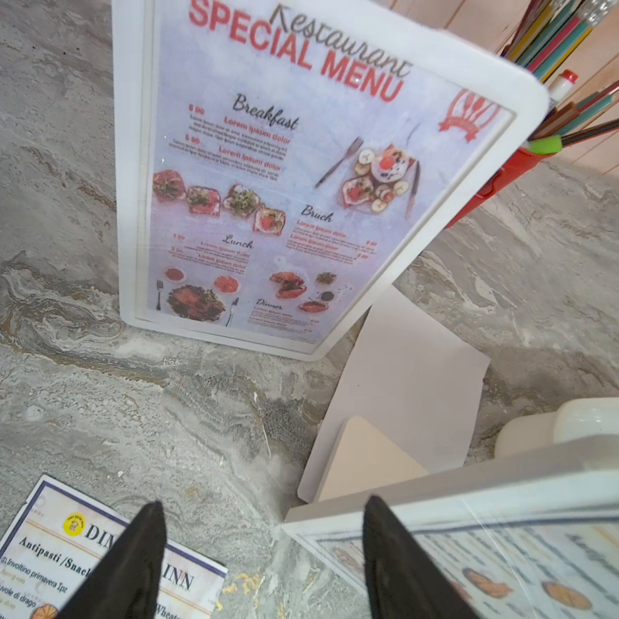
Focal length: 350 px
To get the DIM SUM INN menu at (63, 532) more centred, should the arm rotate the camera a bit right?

No

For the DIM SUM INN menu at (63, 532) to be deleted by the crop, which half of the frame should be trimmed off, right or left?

Left

